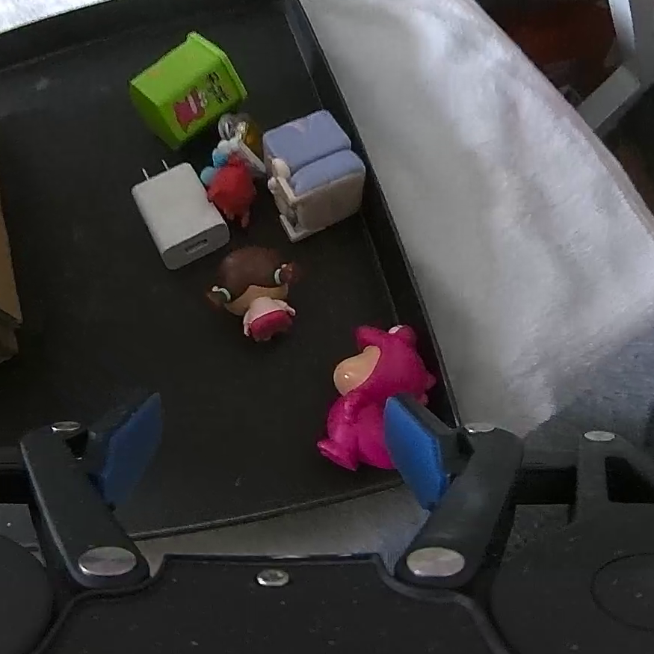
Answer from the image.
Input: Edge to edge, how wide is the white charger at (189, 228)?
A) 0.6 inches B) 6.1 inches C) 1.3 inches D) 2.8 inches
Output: C)
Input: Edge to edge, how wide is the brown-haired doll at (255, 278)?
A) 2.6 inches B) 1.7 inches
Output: B)
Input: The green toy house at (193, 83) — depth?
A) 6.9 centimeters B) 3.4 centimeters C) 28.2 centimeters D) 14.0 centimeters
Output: C)
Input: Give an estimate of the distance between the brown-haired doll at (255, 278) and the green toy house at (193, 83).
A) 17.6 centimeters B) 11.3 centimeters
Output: B)
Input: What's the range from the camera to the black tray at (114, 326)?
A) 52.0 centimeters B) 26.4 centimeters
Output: B)
